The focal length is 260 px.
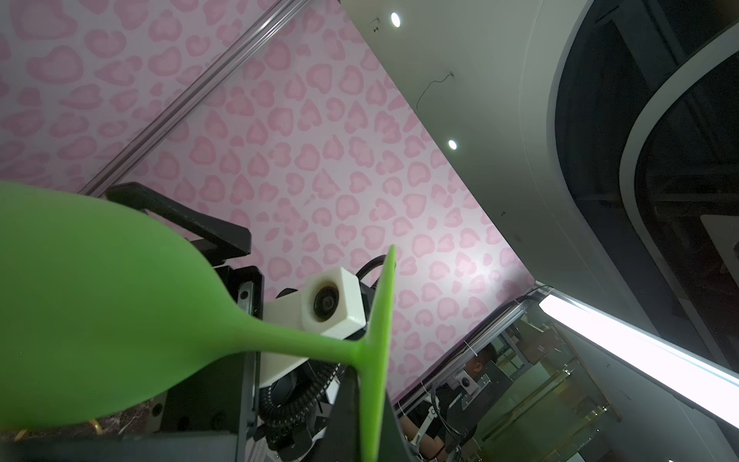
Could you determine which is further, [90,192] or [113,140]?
[90,192]

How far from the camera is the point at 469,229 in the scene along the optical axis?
0.796 metres

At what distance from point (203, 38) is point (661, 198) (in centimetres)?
257.1

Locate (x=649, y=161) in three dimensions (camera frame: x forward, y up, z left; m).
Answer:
(1.620, 0.406, -1.823)

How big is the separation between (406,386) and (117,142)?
1.023 meters

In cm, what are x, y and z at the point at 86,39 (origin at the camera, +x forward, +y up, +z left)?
(42.3, 29.4, 44.9)

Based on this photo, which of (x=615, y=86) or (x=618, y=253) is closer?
(x=615, y=86)

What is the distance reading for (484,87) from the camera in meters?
2.061

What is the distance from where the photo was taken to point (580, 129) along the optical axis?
1.895 meters

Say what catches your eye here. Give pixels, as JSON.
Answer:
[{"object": "bowl", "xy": [100, 312]}]

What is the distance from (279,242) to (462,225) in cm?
55.5

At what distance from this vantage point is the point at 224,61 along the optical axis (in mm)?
649

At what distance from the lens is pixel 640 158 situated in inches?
57.22

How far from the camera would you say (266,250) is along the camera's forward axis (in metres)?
0.762

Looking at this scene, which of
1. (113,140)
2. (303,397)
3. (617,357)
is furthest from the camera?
(113,140)

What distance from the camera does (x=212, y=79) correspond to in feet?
2.164

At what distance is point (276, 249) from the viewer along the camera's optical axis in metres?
0.764

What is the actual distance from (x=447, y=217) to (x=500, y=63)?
1653 millimetres
